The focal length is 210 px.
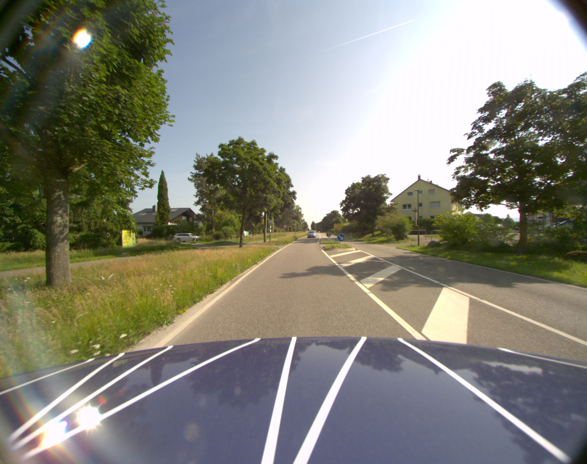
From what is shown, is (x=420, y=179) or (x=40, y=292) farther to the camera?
(x=420, y=179)

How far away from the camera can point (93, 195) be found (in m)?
5.88

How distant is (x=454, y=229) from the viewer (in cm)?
1278

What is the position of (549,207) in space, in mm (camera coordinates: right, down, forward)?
(11416, -1214, 9234)

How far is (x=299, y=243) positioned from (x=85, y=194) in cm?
2122

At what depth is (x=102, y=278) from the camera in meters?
6.11

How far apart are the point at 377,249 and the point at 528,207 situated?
9407mm

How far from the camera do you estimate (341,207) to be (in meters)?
41.4

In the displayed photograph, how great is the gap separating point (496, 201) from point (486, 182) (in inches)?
54.0

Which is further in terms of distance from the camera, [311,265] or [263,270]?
[311,265]

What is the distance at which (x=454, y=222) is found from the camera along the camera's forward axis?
539 inches

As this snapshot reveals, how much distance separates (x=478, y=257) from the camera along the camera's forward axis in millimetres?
11221

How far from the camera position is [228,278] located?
6776mm

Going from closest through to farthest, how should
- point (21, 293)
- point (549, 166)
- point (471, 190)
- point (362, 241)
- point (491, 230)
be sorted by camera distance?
point (21, 293) → point (549, 166) → point (471, 190) → point (491, 230) → point (362, 241)

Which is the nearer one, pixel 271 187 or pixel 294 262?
pixel 294 262

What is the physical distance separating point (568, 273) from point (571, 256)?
83.9 inches

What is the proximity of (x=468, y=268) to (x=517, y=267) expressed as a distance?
1751 mm

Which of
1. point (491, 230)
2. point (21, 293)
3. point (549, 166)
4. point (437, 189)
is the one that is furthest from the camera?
point (437, 189)

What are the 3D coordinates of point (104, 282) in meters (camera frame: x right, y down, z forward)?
(-5.50, 1.40, 5.95)

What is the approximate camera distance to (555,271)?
750 centimetres

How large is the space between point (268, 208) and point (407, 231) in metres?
17.1

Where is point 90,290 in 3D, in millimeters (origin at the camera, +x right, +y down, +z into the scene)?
(-5149, 1406, 5189)

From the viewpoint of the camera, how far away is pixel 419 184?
42.3 metres
